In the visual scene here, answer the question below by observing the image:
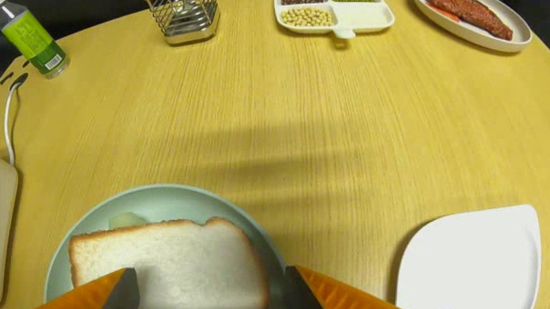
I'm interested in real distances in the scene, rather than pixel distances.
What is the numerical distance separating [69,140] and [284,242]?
29.2cm

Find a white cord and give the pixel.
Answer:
(6, 125)

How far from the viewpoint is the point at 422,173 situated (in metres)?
0.23

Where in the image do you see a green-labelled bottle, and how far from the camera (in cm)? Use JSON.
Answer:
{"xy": [30, 35], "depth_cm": 33.3}

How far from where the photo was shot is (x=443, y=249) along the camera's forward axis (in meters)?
0.18

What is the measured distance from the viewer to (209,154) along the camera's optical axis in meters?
0.27

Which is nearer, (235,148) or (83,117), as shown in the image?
(235,148)

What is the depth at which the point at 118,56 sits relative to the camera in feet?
1.33

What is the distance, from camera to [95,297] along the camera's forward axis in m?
0.10

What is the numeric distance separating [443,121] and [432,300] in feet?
0.60

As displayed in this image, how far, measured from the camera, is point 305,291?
123mm

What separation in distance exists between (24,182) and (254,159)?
29.3 cm

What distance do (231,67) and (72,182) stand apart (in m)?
0.24

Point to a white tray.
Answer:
(473, 264)

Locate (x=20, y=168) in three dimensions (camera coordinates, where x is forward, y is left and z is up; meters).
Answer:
(0.290, 0.332, -0.021)

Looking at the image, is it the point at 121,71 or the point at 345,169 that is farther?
the point at 121,71

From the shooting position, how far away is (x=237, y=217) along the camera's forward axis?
20.3cm

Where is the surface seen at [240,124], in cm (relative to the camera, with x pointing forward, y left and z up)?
(28.4, 3.2, 3.3)

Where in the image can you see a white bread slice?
(174, 274)

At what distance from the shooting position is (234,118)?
0.950 feet

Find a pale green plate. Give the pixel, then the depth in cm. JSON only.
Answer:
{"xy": [167, 201], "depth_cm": 22.0}

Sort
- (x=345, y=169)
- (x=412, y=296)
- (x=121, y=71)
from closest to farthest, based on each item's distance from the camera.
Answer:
1. (x=412, y=296)
2. (x=345, y=169)
3. (x=121, y=71)
